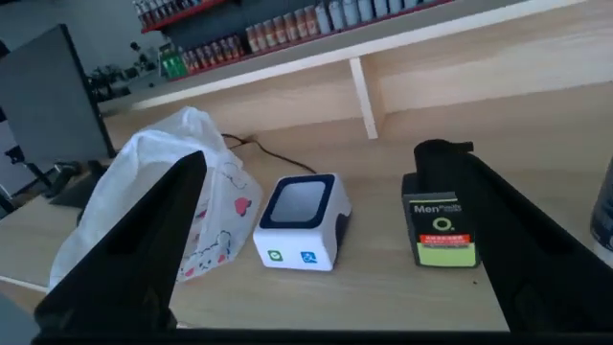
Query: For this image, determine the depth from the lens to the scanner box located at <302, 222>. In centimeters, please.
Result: about 36.1 cm
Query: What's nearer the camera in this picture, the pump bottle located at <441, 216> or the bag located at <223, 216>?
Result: the pump bottle
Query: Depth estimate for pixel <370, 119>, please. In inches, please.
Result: about 22.8 in
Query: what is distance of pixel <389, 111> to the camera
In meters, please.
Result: about 0.639 m
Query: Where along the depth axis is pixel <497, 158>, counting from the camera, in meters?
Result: about 0.436 m
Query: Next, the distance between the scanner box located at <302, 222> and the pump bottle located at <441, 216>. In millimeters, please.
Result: about 151 mm
